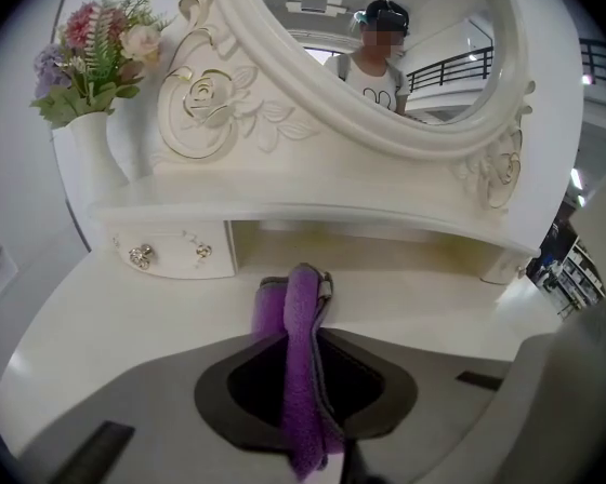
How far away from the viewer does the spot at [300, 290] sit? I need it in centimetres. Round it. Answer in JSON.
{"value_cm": 11}
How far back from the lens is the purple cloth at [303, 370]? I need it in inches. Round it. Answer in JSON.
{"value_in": 3}
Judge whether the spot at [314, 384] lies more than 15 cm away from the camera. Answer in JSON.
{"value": false}
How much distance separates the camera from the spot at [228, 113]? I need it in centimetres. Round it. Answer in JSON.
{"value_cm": 16}
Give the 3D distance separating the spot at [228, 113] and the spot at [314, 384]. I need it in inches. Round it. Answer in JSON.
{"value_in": 11}
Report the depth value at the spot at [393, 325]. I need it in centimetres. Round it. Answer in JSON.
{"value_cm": 14}
